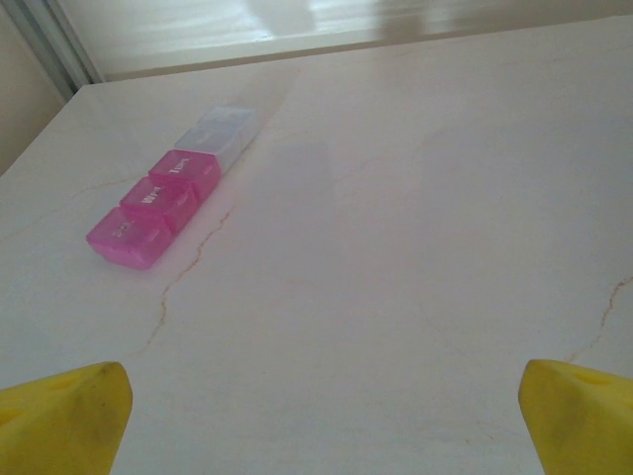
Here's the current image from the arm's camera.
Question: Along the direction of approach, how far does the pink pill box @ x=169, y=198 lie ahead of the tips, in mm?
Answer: about 156 mm

